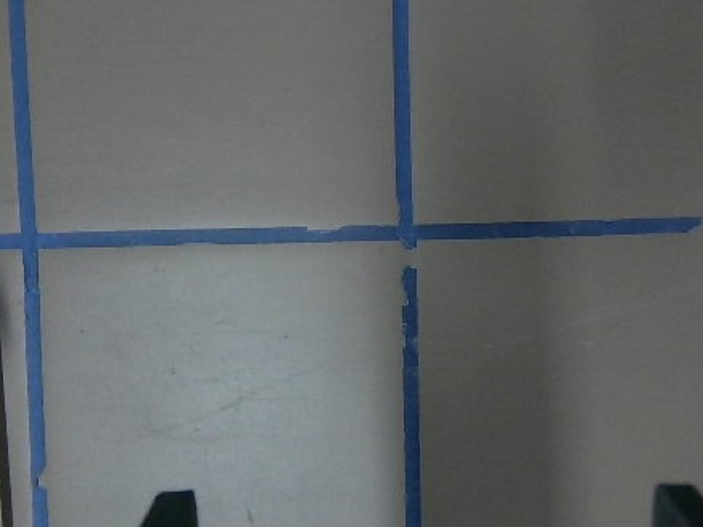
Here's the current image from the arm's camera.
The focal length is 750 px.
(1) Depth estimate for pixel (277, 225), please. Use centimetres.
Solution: 47 cm
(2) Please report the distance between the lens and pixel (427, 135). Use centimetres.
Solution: 47 cm
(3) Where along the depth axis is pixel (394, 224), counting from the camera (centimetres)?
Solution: 47 cm
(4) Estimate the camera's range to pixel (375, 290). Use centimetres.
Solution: 48 cm
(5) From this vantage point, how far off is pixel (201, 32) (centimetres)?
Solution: 46 cm
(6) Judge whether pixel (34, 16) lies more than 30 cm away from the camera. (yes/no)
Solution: yes
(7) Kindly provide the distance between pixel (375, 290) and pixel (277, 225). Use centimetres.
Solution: 7 cm
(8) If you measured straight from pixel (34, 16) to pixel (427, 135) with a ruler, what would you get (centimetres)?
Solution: 26 cm
